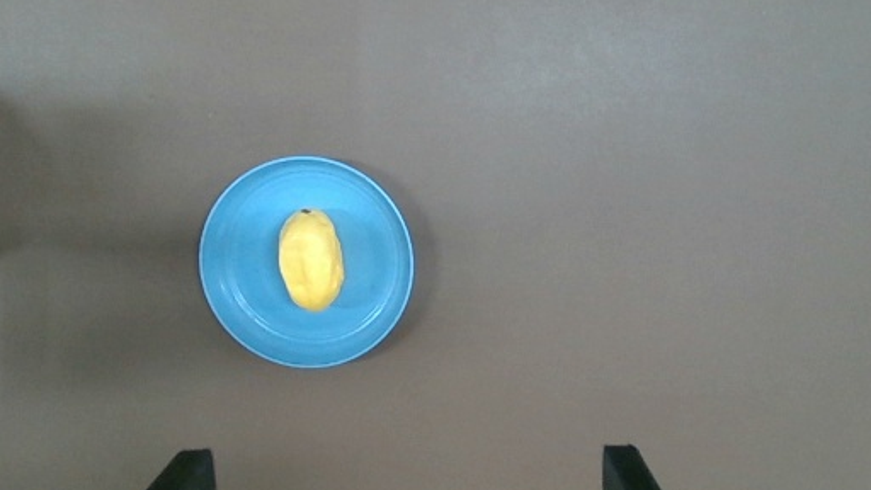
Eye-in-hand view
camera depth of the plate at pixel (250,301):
62cm
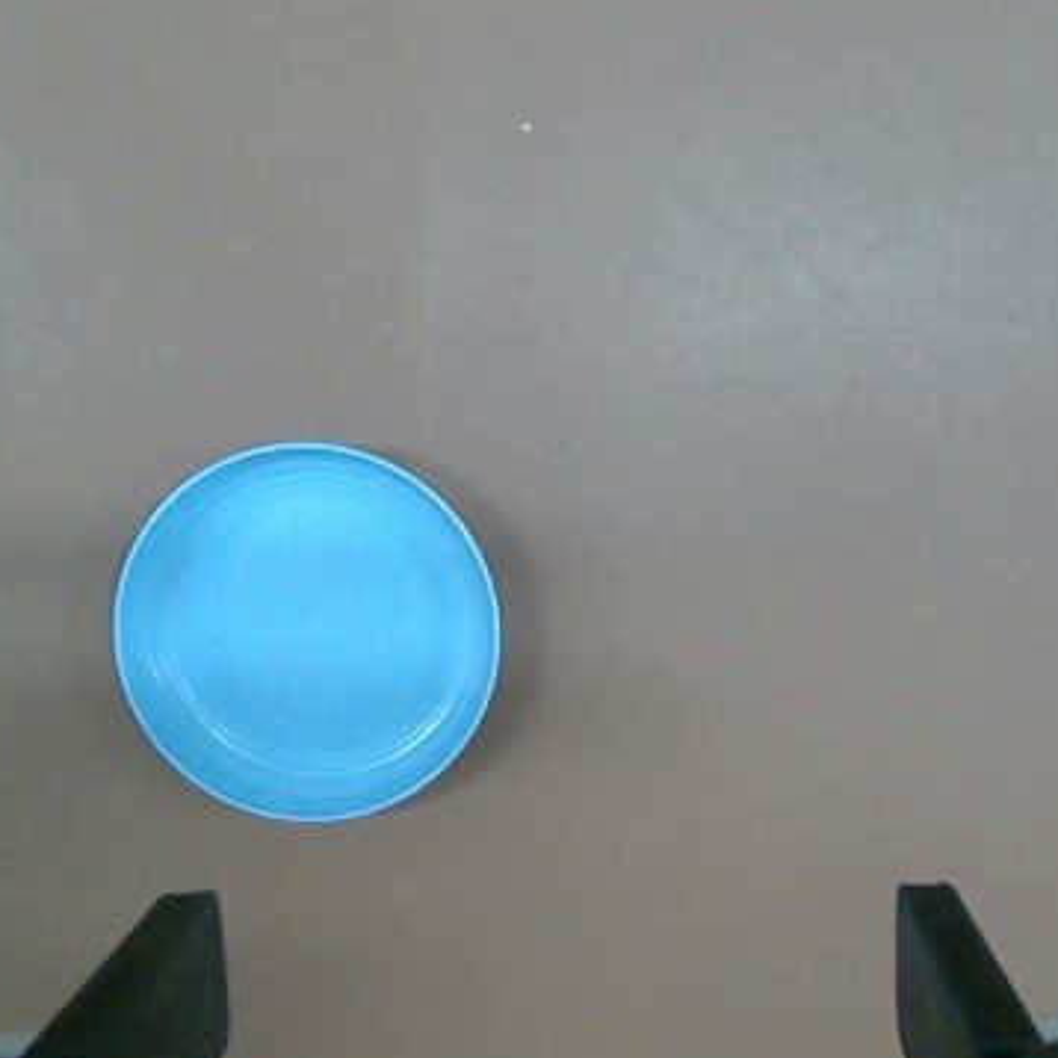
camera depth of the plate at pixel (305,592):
60cm
